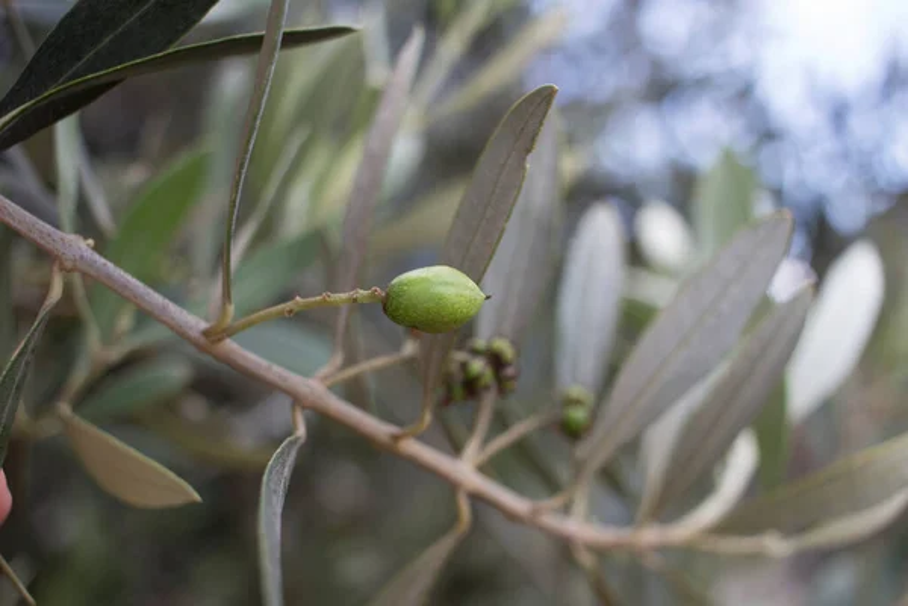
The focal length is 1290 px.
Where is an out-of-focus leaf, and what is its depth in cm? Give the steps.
Location: (488, 209)
Edges: (424, 397), (545, 85)
Size in the image = √((545 - 424)² + (397 - 85)²) = 335 px
Actual size ≈ 5.6 cm
Distance from the camera = focal length · actual size / size in the image = 1290 · 5.6 / 335 = 21.6 cm
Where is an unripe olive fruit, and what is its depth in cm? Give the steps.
Location: (433, 299)
Edges: (383, 303), (486, 297)
Size in the image = √((486 - 383)² + (303 - 297)²) = 103 px
Actual size ≈ 1.5 cm
Distance from the camera = focal length · actual size / size in the image = 1290 · 1.5 / 103 = 18.8 cm
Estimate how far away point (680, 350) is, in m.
0.267
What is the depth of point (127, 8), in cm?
21.1
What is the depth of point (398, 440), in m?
0.241
